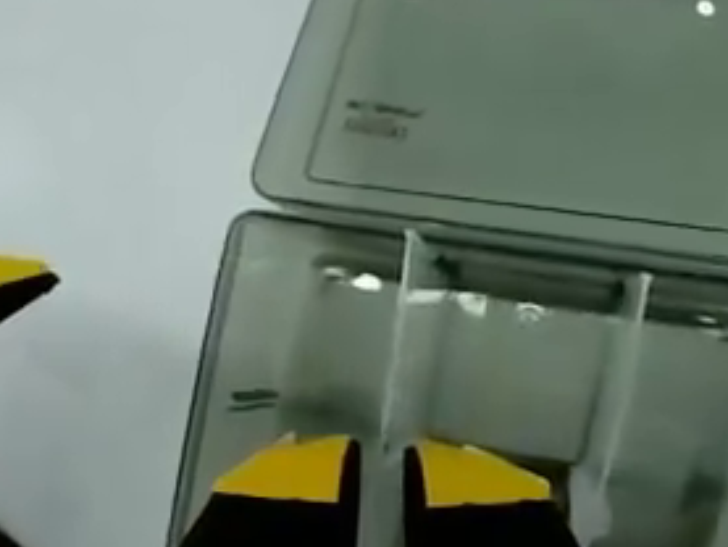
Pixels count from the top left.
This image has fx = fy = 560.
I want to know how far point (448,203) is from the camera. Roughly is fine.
About 15 centimeters from the camera.
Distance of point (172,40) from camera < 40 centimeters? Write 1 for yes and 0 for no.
1
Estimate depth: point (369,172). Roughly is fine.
Close to 16 centimeters.
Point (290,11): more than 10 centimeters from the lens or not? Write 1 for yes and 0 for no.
1
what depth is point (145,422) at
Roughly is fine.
I'd estimate 21 centimeters.
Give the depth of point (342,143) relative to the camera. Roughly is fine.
16 centimeters, roughly.
